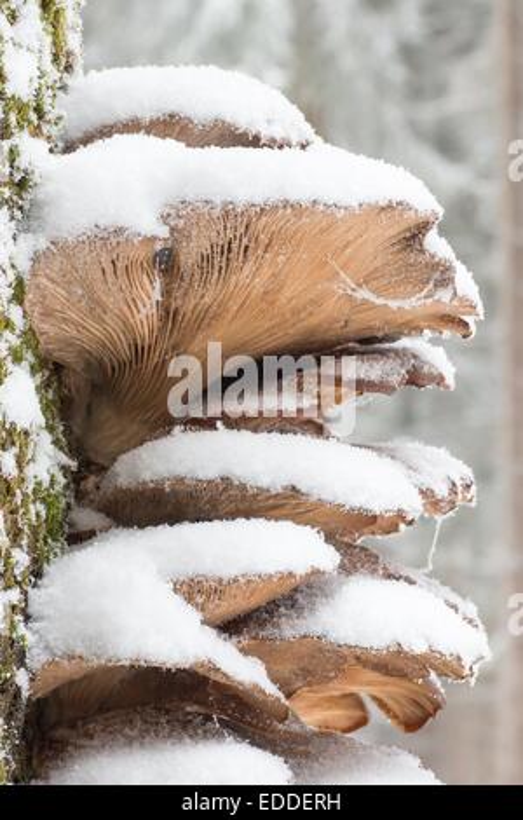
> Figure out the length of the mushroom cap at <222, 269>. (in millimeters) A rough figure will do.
120
